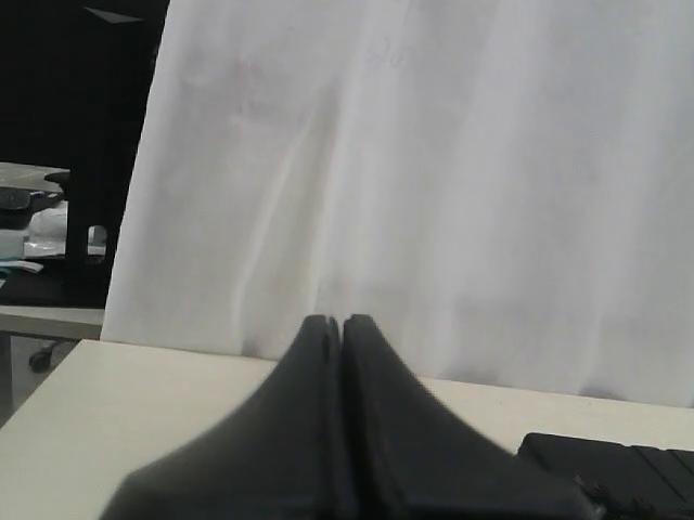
**What's the range from the camera to the white curtain at x=433, y=163 (inches)? A rough figure will do. Write numbers in words.**
Twenty-seven inches.

**What's the range from the camera to pixel x=556, y=244 (inches)? A rough figure will do. Write numbers in words.**
Twenty-nine inches.

**What's the range from the camera to pixel x=243, y=140 (inches)? A rough figure will do. Write numbers in words.**
Twenty-five inches.

**What's the range from the camera to pixel x=620, y=78 (inches)? A rough figure will do. Write numbers in words.**
Twenty-seven inches.

**What's the range from the camera to pixel x=89, y=267 (inches)? A rough figure will do. Write numbers in words.**
Thirty-two inches.

